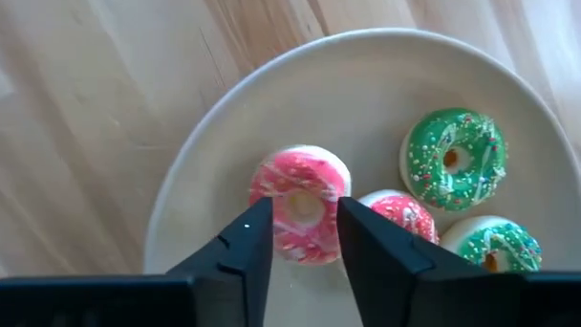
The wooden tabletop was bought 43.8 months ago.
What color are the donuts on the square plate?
The plate is round; they're pink and green.

Forward distance along the approach axis, fingertips to the beige plate seen at (208, 174)?
Approximately 22 millimeters

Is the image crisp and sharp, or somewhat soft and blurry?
The image is somewhat soft and blurry.

fingers to the pink-white donut seen at (298, 195) how far
Approximately 18 millimeters

Determine the lateral and vertical displacement of the end effector required to align it with the beige plate seen at (208, 174) in the gripper's own frame.
Left 41 millimeters, up 3 millimeters

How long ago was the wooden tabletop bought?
The wooden tabletop was bought 43.8 months ago.

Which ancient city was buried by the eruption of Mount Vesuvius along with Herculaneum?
Pompeii

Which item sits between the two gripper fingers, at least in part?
A pink-topped donut sits partly between the fingers, though it's unclear whether they touch it.

